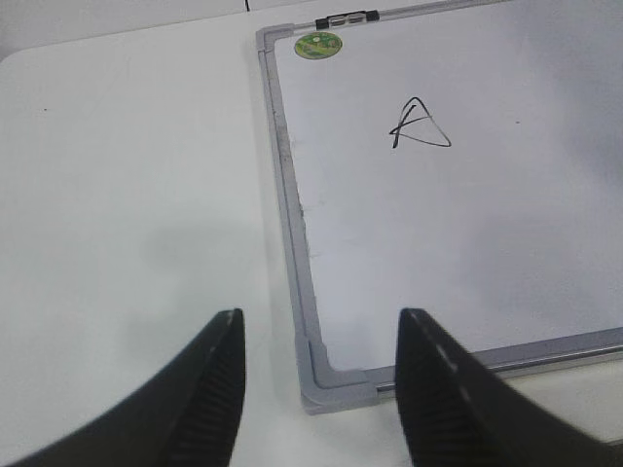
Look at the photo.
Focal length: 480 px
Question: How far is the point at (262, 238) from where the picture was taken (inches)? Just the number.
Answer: 13.2

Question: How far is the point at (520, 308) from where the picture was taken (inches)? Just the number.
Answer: 11.0

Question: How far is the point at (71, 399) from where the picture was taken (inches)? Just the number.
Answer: 11.1

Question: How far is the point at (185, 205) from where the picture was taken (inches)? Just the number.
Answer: 14.2

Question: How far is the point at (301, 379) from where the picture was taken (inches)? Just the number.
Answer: 10.5

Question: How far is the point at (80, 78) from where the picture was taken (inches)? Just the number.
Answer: 18.5

